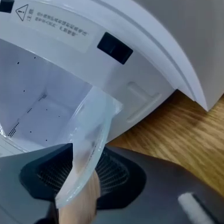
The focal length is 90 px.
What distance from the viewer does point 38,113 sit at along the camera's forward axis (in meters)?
0.27

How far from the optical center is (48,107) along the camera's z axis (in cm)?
31.5

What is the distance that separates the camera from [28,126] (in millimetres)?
209

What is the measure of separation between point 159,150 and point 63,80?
37.2 centimetres

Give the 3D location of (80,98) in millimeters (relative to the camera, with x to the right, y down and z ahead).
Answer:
(-143, -60, 375)

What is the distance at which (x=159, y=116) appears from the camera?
10.0 centimetres

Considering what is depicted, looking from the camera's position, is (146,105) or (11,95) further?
(11,95)

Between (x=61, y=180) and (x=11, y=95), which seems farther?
(x=11, y=95)

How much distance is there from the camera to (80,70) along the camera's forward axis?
5.6 cm

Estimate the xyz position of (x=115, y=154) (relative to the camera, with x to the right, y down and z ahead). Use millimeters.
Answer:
(5, 39, 80)

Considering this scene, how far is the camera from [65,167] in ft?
0.27

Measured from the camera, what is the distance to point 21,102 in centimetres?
17.3

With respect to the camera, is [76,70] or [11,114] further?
[11,114]

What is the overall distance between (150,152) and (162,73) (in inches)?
2.91

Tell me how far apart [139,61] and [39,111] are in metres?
0.38

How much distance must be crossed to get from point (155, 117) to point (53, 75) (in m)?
0.36

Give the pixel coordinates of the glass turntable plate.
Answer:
[88, 128]

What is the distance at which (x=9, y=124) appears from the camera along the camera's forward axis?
0.14 m
